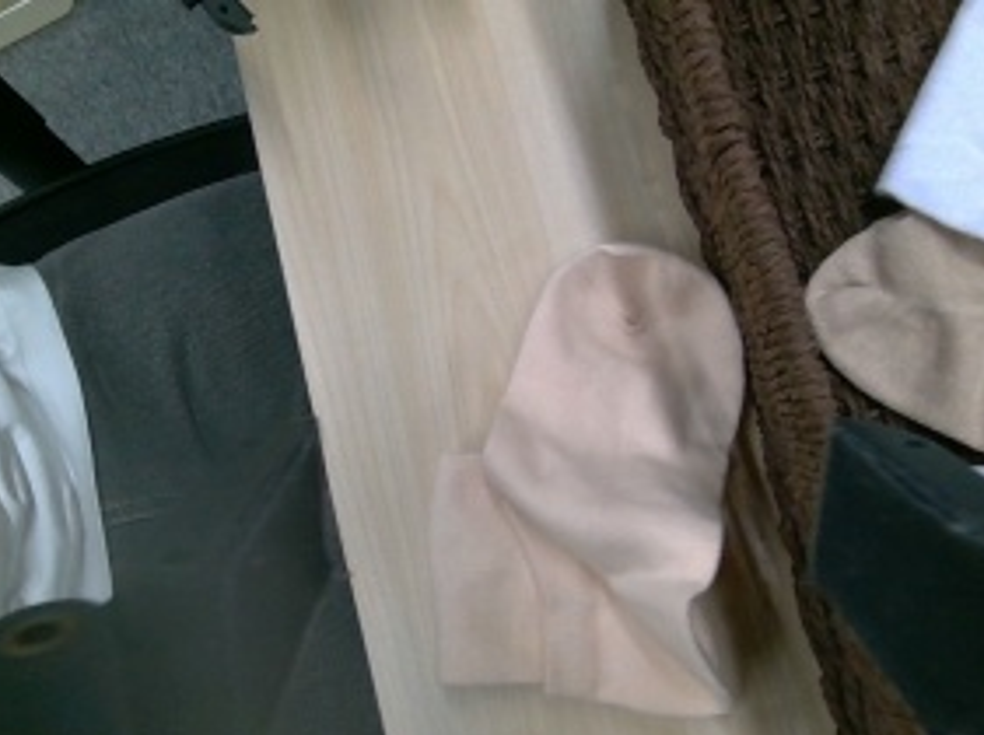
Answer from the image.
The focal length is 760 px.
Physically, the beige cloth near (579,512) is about 163 mm in length.
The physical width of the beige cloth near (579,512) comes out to 103 mm.
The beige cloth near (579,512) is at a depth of 278 mm.
